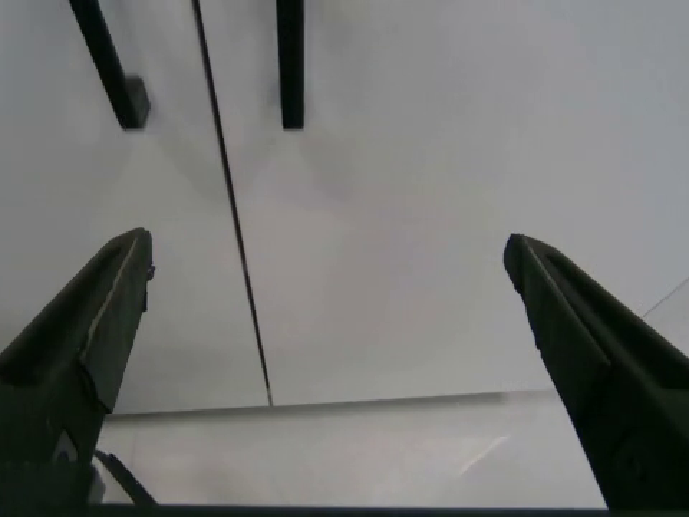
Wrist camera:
<question>Determine whether the surface at column 200, row 286 is located at a distance greater than 20 cm from the camera. Yes or no?</question>
<answer>Yes.</answer>
<question>Say which is more distant from the camera: the surface at column 425, row 105 or the surface at column 249, row 364.</question>
<answer>The surface at column 249, row 364.</answer>
<question>From the camera, how far is the surface at column 69, row 49 (centimetres)?</question>
<answer>21.7 cm.</answer>
<question>Estimate depth: the surface at column 335, row 180. Report lengths in centimetres.</question>
<answer>30.0 cm.</answer>
<question>what is distance of the surface at column 82, row 161 to the camera
Report lengths in centimetres.</question>
<answer>26.7 cm.</answer>
<question>how far is the surface at column 82, row 161 from the surface at column 200, row 286 in real life
Report lengths in centimetres.</question>
<answer>14.3 cm.</answer>
<question>how far the surface at column 249, row 364 from the surface at column 425, row 105
Report lengths in centimetres.</question>
<answer>34.2 cm.</answer>
<question>dist the surface at column 69, row 49 to the surface at column 335, row 180 (centimetres)?</question>
<answer>16.2 cm.</answer>
